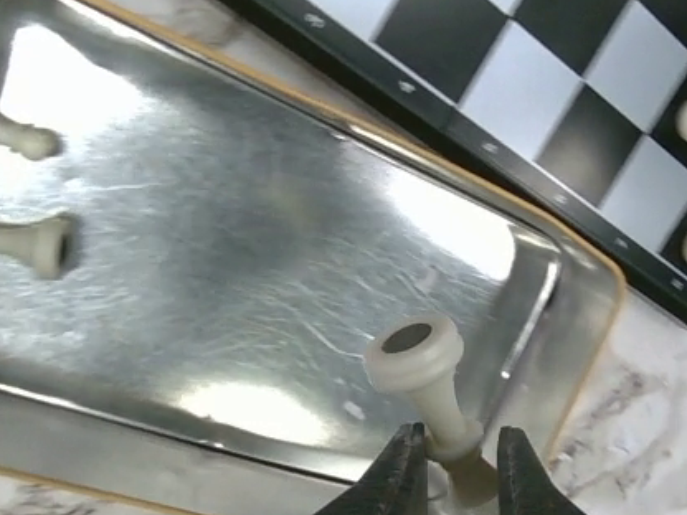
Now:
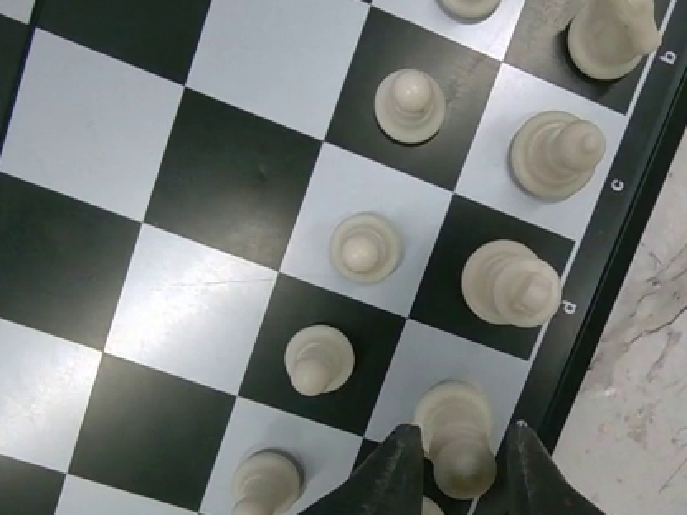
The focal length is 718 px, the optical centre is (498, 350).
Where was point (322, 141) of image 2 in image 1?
out of view
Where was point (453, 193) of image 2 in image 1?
out of view
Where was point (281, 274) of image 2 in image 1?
out of view
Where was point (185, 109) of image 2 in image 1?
out of view
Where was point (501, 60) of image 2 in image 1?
out of view
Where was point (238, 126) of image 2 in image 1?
out of view
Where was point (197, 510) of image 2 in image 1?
out of view
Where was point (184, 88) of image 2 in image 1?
out of view
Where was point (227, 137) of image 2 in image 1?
out of view
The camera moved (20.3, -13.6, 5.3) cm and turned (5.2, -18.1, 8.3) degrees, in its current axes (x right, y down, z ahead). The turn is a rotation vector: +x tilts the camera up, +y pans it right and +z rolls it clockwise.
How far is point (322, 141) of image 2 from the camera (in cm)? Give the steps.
Same point in image 1: out of view, so can't triangulate
Depth ~ 16.1 cm
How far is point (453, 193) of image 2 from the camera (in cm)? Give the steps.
Same point in image 1: out of view, so can't triangulate
Depth ~ 16.7 cm
